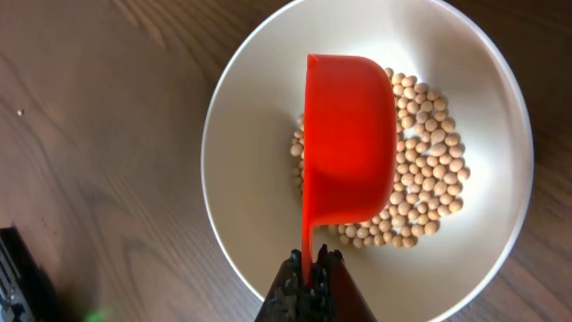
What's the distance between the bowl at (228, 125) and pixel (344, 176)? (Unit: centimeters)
13.9

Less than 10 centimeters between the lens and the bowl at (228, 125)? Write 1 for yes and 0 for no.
0

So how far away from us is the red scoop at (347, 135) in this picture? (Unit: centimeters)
9.4

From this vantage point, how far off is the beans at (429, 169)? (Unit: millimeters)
203

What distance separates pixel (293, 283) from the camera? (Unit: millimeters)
76

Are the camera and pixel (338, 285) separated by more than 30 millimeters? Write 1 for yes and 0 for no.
1

